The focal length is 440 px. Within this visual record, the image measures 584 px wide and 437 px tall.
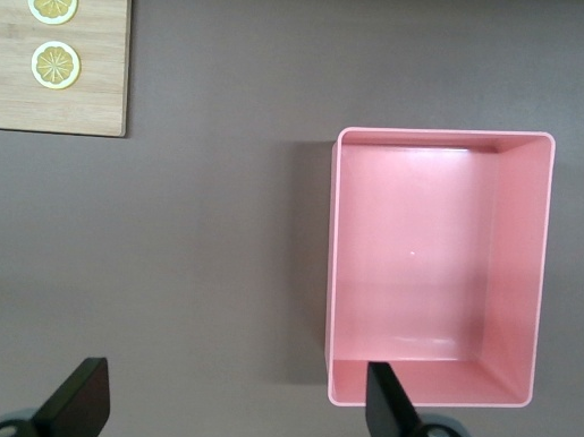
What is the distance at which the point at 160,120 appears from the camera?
0.563 m

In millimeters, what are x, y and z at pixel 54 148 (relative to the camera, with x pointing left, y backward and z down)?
(311, -557, -92)

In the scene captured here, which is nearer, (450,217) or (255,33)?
(255,33)

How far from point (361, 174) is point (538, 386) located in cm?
40.0

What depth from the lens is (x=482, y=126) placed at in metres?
0.593

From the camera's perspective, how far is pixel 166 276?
1.937 ft

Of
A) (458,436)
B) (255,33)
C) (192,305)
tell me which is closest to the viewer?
(458,436)

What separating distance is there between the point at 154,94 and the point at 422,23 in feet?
1.180

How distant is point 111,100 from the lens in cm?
54.4

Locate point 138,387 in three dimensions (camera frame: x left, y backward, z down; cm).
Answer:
(21.5, -60.8, 23.8)

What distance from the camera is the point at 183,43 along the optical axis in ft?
1.815

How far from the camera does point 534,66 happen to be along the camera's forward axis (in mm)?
586

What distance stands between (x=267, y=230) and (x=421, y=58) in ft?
0.996

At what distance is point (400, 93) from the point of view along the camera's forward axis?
58.0cm

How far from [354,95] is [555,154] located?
28.4cm

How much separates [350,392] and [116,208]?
1.250ft

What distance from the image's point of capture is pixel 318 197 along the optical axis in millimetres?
591

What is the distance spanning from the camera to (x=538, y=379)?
25.35 inches

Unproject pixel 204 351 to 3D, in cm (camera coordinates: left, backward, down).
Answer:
(12.2, -60.8, 18.5)

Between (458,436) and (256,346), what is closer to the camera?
(458,436)

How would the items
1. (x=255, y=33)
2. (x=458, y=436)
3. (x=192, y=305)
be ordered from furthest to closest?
(x=192, y=305)
(x=255, y=33)
(x=458, y=436)

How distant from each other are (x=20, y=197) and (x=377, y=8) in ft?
1.736
